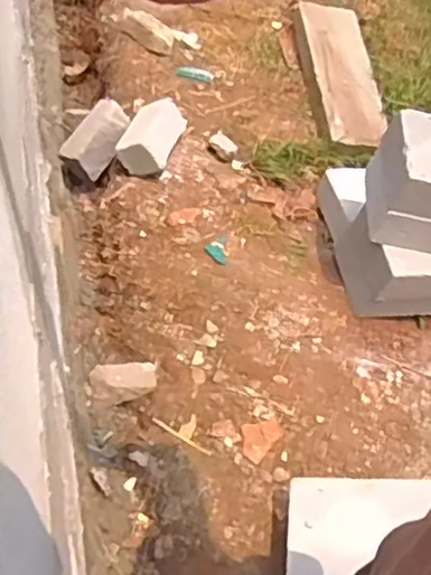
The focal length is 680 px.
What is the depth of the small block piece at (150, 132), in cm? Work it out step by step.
Edges: (174, 103), (129, 173)
True span ≈ 21.8 cm
Apparent span = √((174 − 129)² + (173 − 103)²) = 83 px
Distance from the camera = focal length × true span ÷ apparent span = 680 × 21.8 ÷ 83 = 178.6 cm
